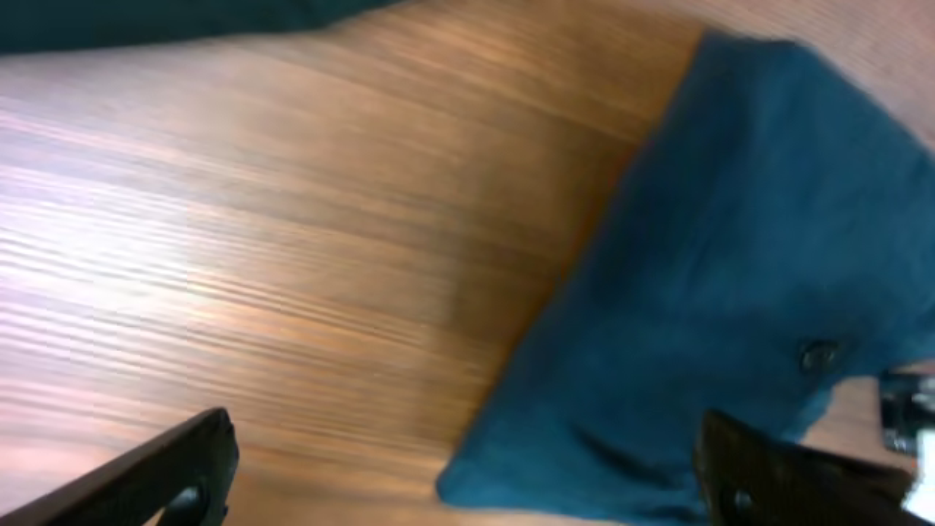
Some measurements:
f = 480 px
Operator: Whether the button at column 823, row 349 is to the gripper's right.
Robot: yes
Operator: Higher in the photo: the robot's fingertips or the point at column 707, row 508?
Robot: the robot's fingertips
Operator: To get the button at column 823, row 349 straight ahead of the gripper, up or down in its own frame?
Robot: down
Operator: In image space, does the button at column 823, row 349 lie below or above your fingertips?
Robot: above
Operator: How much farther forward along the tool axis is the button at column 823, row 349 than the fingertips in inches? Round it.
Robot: approximately 7 inches
